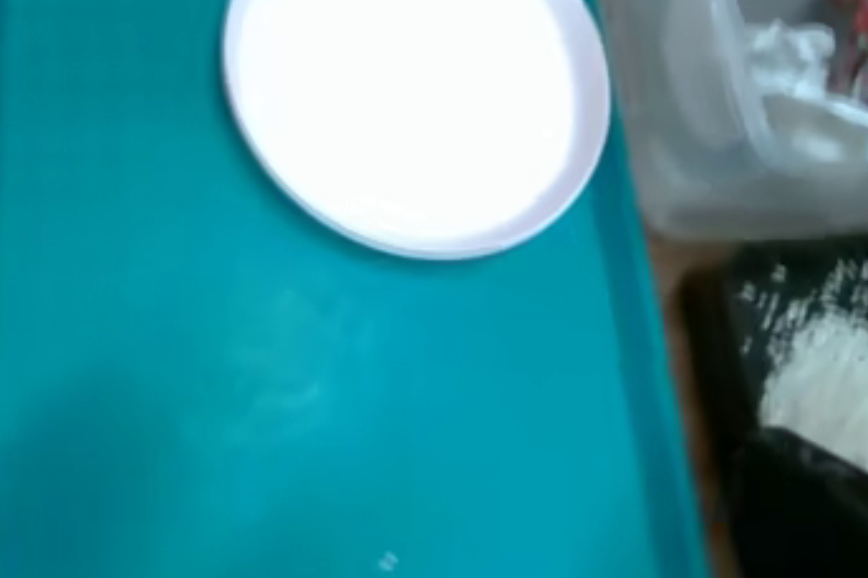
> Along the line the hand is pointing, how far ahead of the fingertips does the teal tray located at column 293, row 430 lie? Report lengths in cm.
About 18.5 cm
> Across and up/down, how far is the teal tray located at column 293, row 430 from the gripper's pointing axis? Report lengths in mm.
Left 20 mm, down 171 mm
